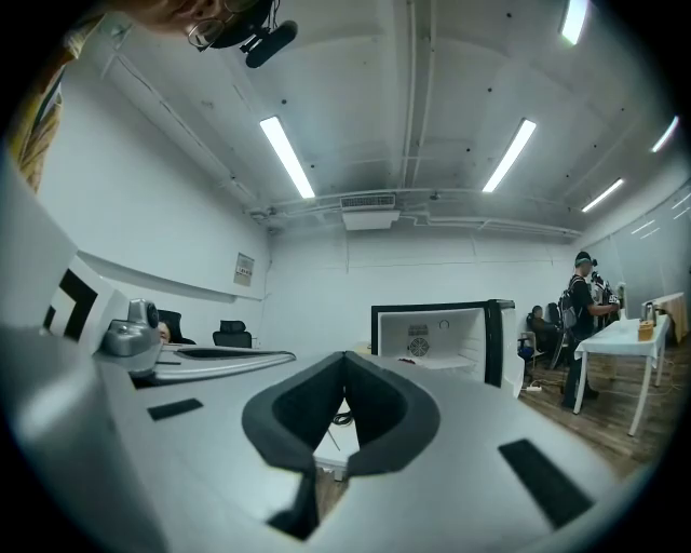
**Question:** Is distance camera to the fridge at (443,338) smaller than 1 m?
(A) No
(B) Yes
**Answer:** B

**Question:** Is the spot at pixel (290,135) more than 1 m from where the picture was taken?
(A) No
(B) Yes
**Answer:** B

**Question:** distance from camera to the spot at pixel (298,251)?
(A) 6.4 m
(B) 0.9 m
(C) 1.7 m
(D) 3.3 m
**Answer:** D

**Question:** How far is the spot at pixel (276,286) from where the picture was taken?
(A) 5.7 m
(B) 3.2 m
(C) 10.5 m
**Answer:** B

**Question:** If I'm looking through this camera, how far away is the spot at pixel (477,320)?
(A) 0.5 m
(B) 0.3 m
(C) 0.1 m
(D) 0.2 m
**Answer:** A

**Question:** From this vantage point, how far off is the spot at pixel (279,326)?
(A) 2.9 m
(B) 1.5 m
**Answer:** A

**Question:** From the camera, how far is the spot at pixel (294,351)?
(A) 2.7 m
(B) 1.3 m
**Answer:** A

